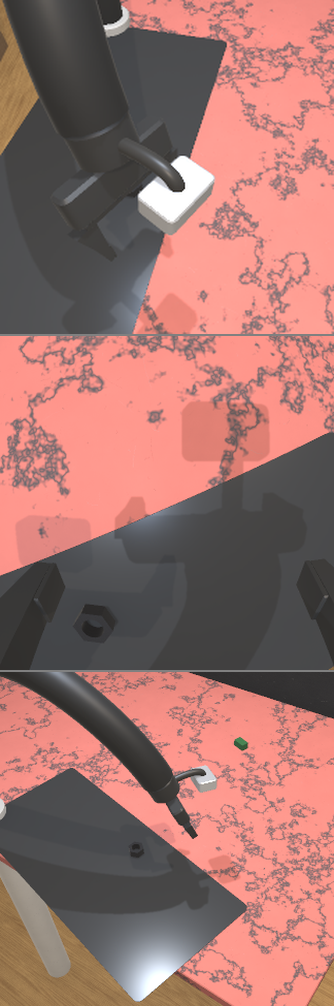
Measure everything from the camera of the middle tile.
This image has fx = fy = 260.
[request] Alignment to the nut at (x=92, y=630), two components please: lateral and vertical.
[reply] left 8.2 cm and down 14.6 cm
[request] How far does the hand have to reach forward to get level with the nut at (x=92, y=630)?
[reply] approx. 6.2 cm
